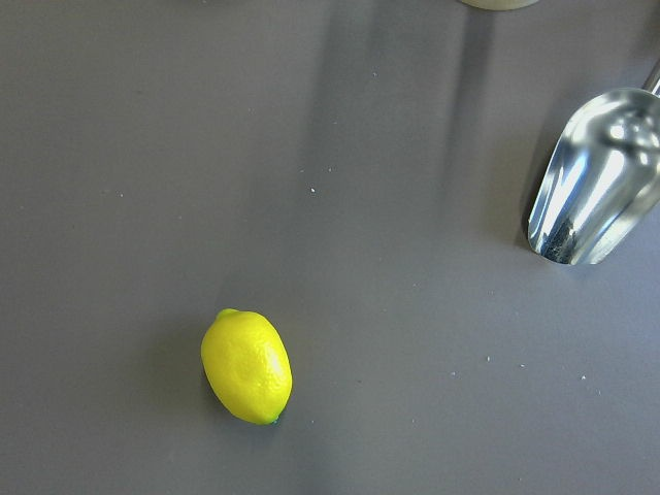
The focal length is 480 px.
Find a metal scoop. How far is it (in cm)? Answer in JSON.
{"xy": [601, 180], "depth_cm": 39.2}
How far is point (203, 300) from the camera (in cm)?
41.0
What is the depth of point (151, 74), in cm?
42.9
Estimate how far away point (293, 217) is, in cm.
41.7
